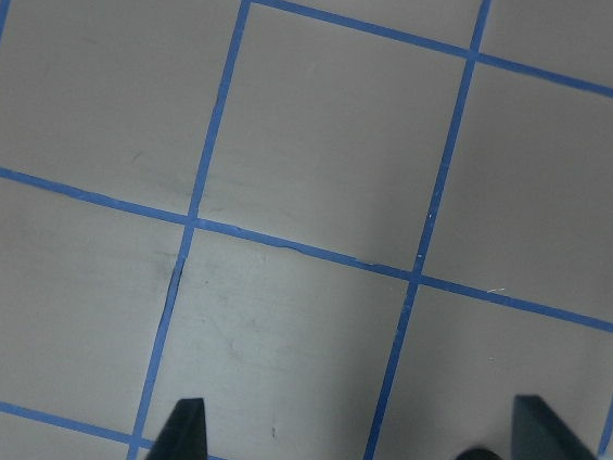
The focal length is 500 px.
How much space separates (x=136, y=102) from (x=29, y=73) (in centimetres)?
11.4

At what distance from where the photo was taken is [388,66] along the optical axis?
0.518 metres

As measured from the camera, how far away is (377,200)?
20.55 inches

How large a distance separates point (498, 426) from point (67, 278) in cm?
47.7

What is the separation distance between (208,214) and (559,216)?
36.7 cm

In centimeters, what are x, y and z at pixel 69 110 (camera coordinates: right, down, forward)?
(-24.5, -12.4, 52.3)

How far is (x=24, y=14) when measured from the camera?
1.709 ft

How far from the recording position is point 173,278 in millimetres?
526

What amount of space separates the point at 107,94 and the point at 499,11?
416mm

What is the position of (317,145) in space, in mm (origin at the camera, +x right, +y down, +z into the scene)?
(11, -88, 521)

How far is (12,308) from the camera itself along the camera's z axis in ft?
1.737

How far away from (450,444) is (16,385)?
459mm

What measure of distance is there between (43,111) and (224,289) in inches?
10.31

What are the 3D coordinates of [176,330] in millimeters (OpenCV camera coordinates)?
(-136, 105, 528)

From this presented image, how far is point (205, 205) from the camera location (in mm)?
524

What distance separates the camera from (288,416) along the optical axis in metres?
0.528

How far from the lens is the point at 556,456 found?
117 millimetres

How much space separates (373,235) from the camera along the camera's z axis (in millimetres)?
523
